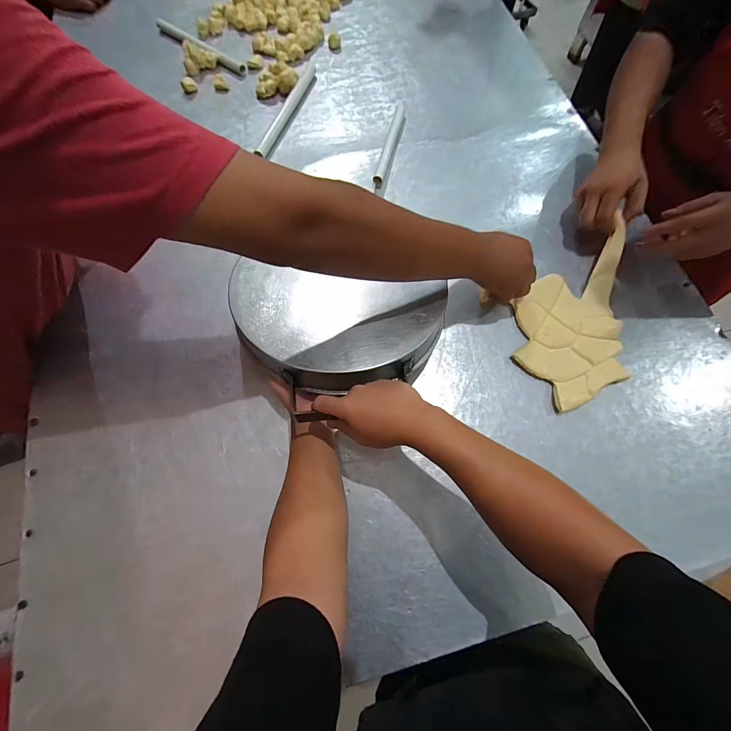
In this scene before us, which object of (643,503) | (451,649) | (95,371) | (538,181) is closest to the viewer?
(451,649)

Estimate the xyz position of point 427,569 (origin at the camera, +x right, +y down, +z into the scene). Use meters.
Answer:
(0.080, 0.265, 0.441)

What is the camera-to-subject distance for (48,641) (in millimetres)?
418

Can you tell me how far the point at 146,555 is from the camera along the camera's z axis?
1.483 feet

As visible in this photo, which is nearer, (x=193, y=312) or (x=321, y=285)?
(x=321, y=285)

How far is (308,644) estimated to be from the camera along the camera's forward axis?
0.296 metres

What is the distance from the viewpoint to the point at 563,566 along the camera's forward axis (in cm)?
28.2

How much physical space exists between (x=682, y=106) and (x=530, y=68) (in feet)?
1.116

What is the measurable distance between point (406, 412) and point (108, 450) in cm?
43.0

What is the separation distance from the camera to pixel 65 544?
0.451 m

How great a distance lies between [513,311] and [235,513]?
51.9 cm

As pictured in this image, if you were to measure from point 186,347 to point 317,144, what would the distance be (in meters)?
0.498

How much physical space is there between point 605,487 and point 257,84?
98.2 centimetres

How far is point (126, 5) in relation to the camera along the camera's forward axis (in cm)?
82.3

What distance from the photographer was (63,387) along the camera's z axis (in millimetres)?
506

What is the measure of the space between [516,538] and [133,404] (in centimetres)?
52.8

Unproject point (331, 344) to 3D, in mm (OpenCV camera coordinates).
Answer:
(-44, -27, 438)

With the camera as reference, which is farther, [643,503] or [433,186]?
[433,186]

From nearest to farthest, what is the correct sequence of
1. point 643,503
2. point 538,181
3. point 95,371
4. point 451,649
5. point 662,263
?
point 451,649 < point 643,503 < point 95,371 < point 662,263 < point 538,181

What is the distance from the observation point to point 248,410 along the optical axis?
0.505m

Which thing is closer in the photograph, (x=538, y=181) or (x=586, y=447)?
(x=586, y=447)

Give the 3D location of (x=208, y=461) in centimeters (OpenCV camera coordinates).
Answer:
(-22.2, 13.6, 48.3)

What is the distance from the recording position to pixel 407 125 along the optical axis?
0.709m
